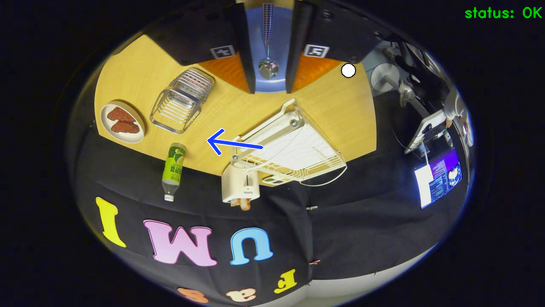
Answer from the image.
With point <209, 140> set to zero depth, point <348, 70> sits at -0.193 m.
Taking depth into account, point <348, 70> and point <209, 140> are 0.437 m apart.
